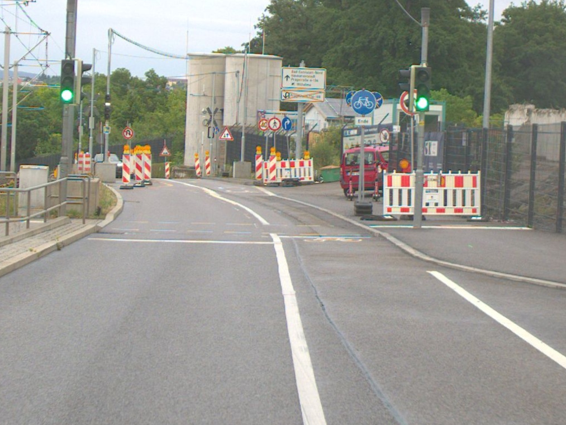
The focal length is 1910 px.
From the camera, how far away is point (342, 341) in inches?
593

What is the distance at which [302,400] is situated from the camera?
37.6 ft

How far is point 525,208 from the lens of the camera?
40739 millimetres

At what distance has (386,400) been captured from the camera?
1156 centimetres

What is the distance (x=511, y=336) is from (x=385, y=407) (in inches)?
186

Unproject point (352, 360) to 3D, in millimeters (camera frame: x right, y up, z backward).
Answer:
(491, -1032, -13547)

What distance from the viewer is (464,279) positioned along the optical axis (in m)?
22.7

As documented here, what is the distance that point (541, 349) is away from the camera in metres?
14.7

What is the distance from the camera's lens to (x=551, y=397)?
470 inches

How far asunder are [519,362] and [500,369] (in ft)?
1.91

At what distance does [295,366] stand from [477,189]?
29.6 m

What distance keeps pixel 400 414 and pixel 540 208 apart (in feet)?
95.1

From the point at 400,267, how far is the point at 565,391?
41.2 feet

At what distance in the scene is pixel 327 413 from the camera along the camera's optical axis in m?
11.0

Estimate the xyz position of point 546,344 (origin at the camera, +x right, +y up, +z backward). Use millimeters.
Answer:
(2062, -1025, -15159)

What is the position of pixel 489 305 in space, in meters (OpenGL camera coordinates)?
(2.03, -0.90, -18.92)

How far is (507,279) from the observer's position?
22600 mm

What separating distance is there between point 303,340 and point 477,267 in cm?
973
